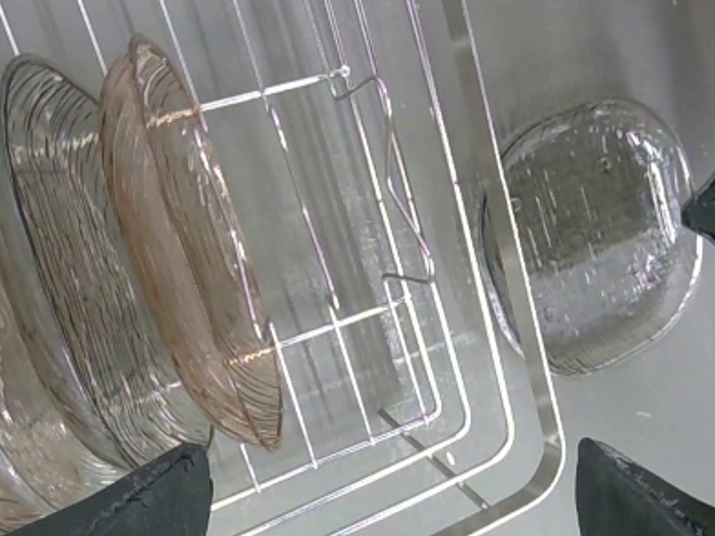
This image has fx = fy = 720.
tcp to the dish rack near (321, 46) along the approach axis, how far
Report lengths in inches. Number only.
10

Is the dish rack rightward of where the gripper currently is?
Nope

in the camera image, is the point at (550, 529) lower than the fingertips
Yep

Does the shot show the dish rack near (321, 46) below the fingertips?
Nope

